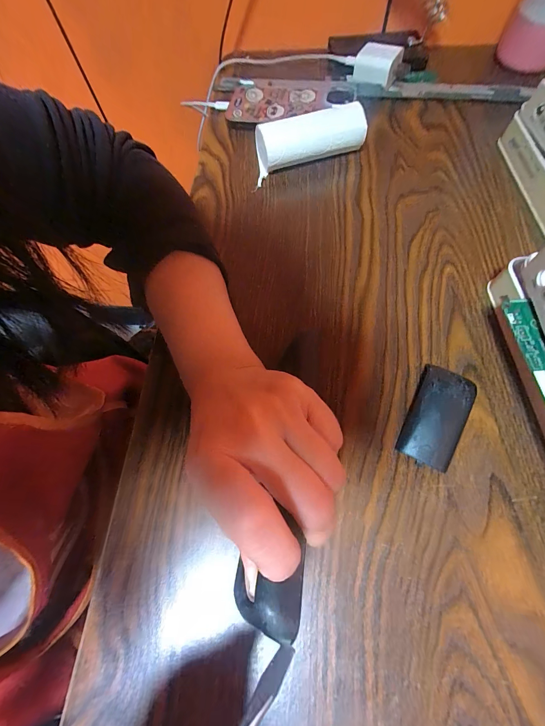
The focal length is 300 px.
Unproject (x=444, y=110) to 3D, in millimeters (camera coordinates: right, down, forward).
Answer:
(189, -277, 328)

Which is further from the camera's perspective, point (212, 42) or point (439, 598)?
point (212, 42)

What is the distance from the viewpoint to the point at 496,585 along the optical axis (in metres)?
0.168

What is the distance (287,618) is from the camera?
0.110m

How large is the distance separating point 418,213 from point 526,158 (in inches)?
4.28

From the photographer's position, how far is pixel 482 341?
0.226m

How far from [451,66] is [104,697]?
649 millimetres

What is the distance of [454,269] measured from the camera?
0.253 meters

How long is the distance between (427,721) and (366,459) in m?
0.126

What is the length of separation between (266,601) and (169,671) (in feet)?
0.356

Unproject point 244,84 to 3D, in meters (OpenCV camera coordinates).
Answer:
(-0.033, -0.323, 0.346)

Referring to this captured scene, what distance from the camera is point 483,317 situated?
23.4 centimetres

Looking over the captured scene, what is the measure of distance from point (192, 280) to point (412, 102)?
33.4cm

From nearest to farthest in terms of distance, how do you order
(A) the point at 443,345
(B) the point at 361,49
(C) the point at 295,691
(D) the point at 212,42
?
(C) the point at 295,691 → (A) the point at 443,345 → (D) the point at 212,42 → (B) the point at 361,49

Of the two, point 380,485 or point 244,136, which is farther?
point 244,136

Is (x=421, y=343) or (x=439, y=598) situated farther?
(x=421, y=343)

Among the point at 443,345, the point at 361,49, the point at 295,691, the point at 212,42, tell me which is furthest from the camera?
the point at 361,49

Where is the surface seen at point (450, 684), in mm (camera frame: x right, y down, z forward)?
(92, 166, 153)

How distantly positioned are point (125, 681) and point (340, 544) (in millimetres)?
137

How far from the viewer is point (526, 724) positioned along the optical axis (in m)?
0.146

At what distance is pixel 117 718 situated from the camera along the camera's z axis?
0.155m

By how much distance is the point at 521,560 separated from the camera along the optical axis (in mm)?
172

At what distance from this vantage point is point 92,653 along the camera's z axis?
16.6 cm
